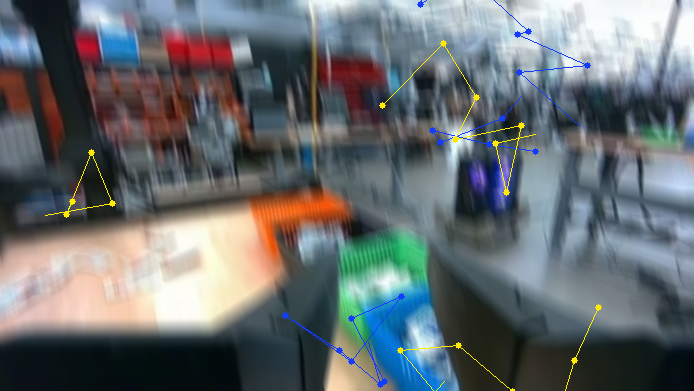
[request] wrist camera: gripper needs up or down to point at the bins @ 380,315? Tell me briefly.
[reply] It has to go down to point at the bins @ 380,315.
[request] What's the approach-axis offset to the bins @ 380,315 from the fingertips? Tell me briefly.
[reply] Still 169 millimetres.
